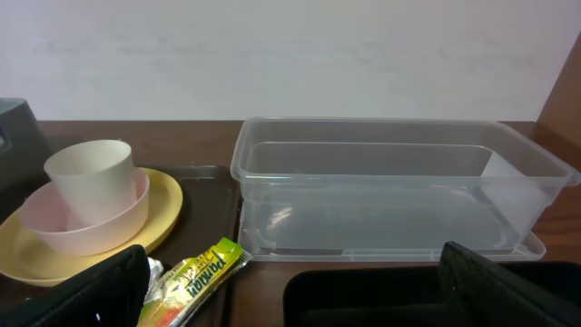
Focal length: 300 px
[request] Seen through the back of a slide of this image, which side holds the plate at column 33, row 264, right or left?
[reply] Right
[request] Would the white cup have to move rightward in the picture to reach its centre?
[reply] Yes
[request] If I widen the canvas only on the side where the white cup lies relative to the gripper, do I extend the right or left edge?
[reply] Left
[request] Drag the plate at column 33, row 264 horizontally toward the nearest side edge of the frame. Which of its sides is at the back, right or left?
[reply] Right
